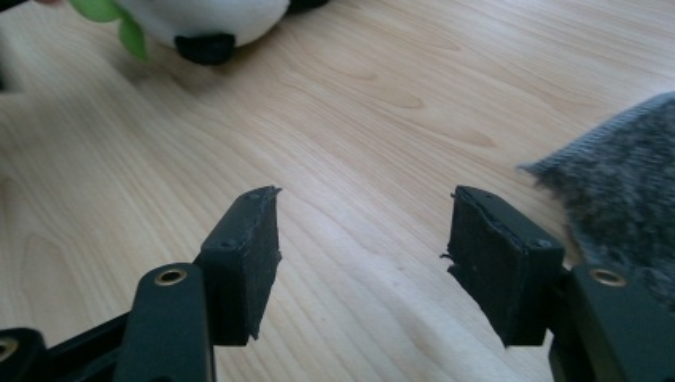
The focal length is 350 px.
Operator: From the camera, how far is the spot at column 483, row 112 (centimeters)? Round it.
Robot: Around 21 centimeters.
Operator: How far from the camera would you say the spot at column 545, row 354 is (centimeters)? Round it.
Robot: Close to 13 centimeters.
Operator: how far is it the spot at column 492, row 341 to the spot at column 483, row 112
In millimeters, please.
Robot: Best guess: 134 millimeters.
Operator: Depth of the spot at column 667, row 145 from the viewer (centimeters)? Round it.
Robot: 13 centimeters.
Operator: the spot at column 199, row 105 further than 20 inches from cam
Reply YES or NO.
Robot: NO
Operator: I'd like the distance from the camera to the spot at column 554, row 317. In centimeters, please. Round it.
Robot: Looks like 7 centimeters.
